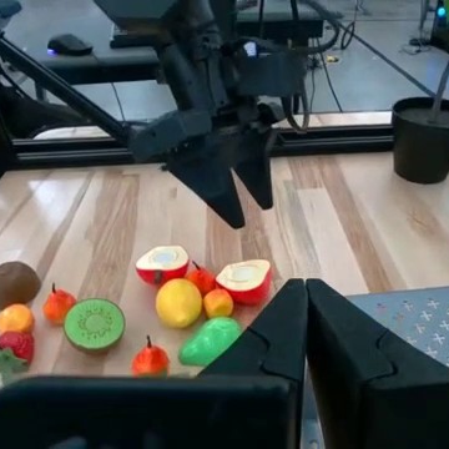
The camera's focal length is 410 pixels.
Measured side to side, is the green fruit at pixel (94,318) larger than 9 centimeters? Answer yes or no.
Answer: No
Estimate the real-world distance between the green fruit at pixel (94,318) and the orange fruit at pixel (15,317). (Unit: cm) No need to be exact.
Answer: 8 centimeters
